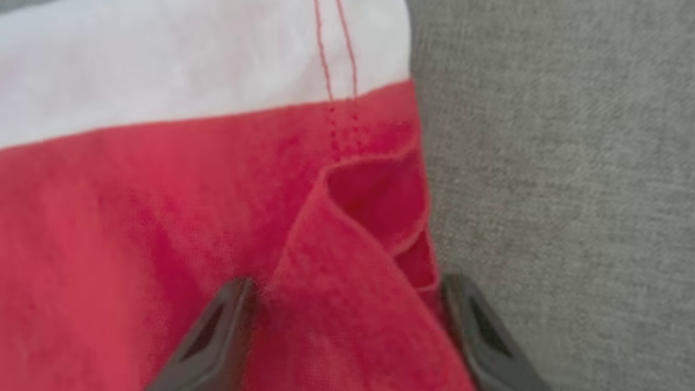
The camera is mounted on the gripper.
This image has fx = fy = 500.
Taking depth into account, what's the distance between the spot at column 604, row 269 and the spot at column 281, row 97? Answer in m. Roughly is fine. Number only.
0.07
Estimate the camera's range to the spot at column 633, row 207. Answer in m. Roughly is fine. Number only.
0.09
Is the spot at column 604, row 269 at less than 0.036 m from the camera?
No.
